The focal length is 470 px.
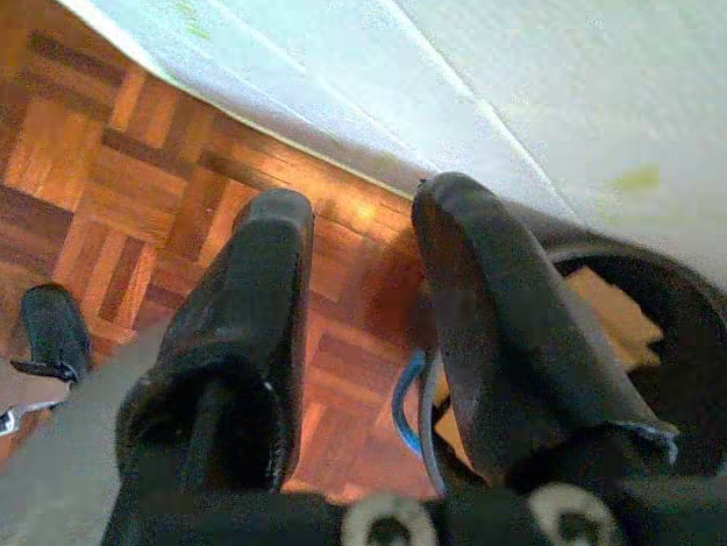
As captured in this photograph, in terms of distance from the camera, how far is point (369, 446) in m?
0.736

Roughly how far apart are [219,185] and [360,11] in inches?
21.27

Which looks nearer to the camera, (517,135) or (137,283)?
(517,135)

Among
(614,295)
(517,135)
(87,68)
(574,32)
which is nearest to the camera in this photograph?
(574,32)

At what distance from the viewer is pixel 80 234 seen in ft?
2.171

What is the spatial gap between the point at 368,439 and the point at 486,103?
24.83 inches

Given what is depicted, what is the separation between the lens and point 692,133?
0.499 ft

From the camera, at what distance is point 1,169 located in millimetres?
639

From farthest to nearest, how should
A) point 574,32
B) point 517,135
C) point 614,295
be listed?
point 614,295, point 517,135, point 574,32

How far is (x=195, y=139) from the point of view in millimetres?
653

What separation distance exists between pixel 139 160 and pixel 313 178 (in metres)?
0.245

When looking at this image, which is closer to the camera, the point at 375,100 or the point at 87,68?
the point at 375,100

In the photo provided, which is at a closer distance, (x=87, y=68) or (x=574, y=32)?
(x=574, y=32)

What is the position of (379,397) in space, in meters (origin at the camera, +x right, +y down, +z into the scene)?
(0.025, 0.191, 0.728)

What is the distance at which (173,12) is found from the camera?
26.1 cm

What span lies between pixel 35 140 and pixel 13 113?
0.141 feet

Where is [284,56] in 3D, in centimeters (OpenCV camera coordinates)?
(-4.3, -11.8, 25.4)

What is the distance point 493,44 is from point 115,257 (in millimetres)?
661

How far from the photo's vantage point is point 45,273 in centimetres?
66.7

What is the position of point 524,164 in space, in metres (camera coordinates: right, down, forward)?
(0.092, -0.062, 0.269)

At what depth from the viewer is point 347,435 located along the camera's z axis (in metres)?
0.734

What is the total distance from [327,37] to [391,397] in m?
0.605

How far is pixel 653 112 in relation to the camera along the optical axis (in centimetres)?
14.7
